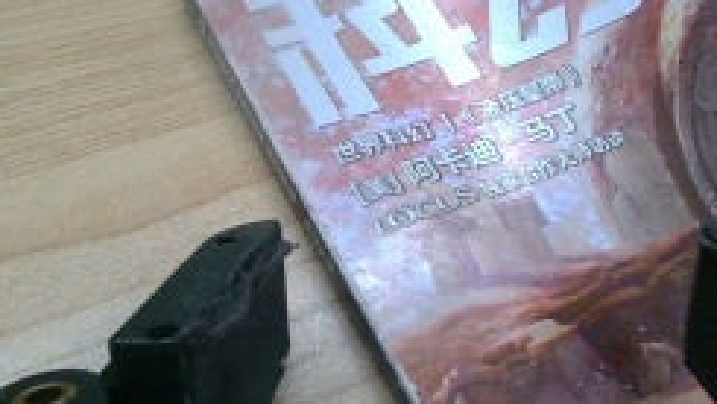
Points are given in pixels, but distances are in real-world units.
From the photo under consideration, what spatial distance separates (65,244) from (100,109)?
0.032m

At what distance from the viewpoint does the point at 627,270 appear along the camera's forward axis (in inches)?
4.28

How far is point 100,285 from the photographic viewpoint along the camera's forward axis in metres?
0.109

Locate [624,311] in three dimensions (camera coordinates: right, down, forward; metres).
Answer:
(0.045, 0.019, 0.103)

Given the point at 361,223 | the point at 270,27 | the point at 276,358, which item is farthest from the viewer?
the point at 270,27

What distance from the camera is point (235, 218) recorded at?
0.121 meters

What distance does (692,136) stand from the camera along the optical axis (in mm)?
128

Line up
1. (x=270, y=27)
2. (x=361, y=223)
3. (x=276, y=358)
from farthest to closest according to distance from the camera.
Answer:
1. (x=270, y=27)
2. (x=361, y=223)
3. (x=276, y=358)

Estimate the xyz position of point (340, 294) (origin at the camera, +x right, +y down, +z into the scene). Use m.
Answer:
(-0.003, 0.016, 0.114)

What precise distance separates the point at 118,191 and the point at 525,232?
7.5 cm

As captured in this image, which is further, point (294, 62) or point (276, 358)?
point (294, 62)

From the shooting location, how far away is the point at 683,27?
13.4 cm

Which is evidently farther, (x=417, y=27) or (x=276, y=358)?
(x=417, y=27)

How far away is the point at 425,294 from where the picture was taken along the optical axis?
11.1 centimetres

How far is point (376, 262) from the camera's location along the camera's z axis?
0.372ft

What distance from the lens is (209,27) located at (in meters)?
0.142

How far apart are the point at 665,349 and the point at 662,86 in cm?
6.4

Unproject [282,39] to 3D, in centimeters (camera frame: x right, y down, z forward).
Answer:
(-1.6, -3.5, 14.0)

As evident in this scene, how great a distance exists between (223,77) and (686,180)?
99 millimetres

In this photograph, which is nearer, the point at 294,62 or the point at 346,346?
the point at 346,346

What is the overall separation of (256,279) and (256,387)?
0.044 ft

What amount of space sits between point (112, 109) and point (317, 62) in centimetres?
4.2

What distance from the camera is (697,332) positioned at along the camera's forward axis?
0.085 m
